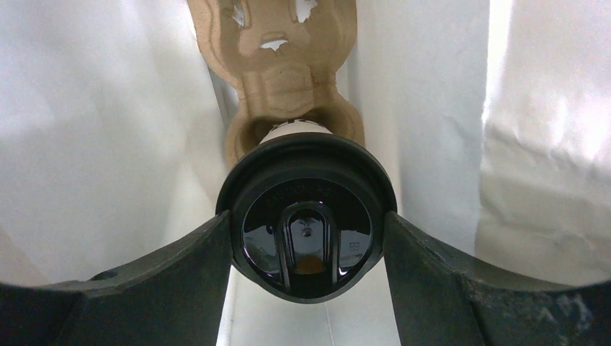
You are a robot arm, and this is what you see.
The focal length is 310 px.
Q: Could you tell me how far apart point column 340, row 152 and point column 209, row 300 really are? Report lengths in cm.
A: I'd say 7.7 centimetres.
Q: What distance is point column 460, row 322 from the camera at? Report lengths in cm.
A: Point column 460, row 322 sits about 6.4 centimetres away.
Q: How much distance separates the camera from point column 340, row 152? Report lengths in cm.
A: Somewhere near 13.6 centimetres.
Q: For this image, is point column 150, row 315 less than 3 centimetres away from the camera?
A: no
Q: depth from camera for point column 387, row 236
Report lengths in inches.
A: It's 4.9 inches away.
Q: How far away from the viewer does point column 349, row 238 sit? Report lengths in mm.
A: About 140 millimetres.
